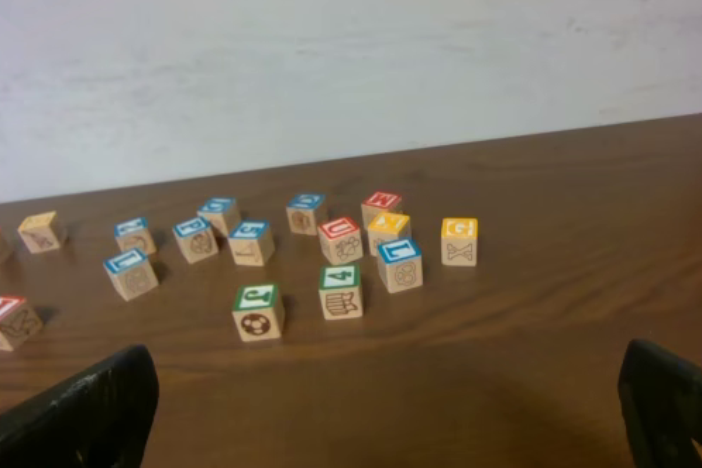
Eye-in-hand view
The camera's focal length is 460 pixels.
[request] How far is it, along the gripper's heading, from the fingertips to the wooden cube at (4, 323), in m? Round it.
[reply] 0.21 metres or so.
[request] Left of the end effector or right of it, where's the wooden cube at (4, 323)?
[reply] Left, as far as I can tell.
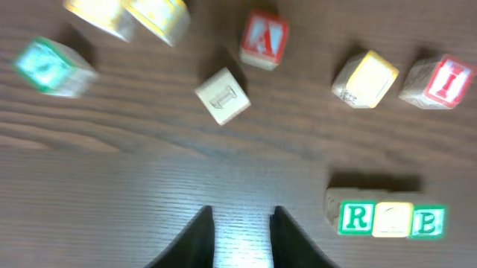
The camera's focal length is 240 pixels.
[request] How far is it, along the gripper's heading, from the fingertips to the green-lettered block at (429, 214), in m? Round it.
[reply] 0.08 metres or so.
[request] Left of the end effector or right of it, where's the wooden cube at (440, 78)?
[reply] Right, as far as I can tell.
